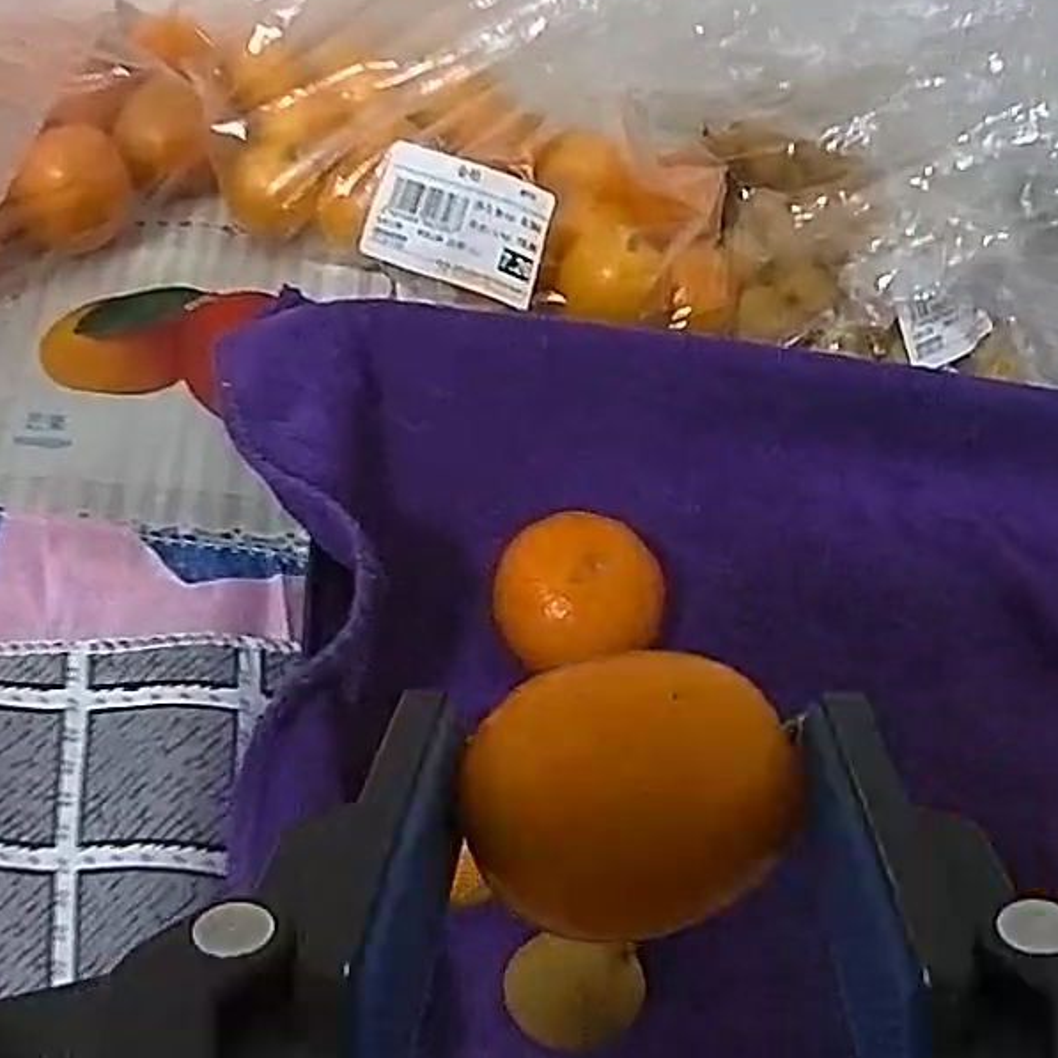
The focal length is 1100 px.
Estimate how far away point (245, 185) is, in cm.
32.0
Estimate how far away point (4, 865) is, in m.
0.195
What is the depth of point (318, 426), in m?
0.248
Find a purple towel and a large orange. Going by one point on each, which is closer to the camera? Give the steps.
Purple towel: pixel (929, 546), depth ≈ 32.1 cm
Large orange: pixel (633, 794), depth ≈ 9.9 cm
Comparison: 9.9 < 32.1
Closer: large orange
